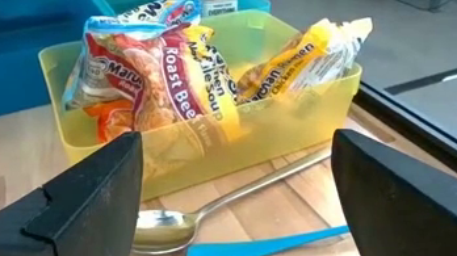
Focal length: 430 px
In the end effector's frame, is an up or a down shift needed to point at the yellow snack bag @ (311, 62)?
down
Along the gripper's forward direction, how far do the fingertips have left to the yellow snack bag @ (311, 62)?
~22.0 cm
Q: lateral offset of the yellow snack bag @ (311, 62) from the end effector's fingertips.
right: 7.0 cm
